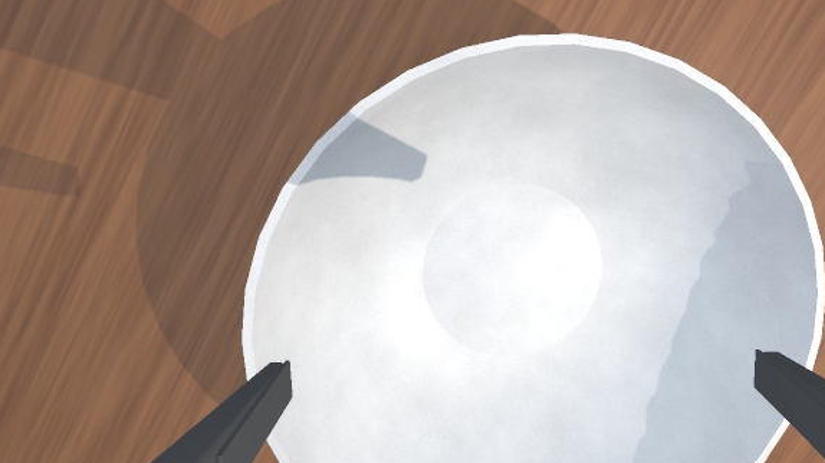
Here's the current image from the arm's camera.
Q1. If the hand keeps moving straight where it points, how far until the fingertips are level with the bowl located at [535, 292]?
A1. 11.3 cm

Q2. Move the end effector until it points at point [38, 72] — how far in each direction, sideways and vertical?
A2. 17.6 cm to the left, 7.4 cm up

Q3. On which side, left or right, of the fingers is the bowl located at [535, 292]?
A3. right

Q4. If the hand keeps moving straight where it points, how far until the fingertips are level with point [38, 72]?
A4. 8.8 cm

